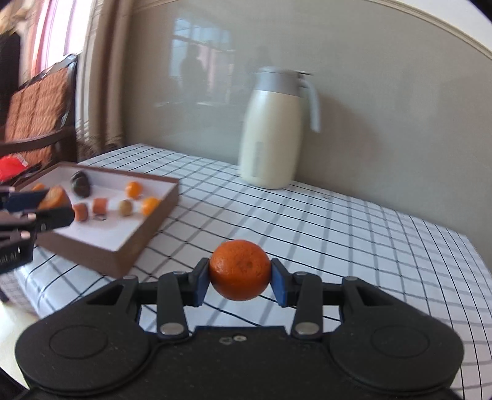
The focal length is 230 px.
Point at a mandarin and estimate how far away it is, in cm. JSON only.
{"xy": [240, 270], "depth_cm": 12.5}
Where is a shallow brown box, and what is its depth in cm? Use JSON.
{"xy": [115, 235], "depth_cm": 30.7}
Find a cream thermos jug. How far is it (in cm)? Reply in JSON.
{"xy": [272, 130], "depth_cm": 45.9}
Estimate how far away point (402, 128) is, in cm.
44.4
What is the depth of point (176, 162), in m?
0.611
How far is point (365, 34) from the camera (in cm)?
38.2
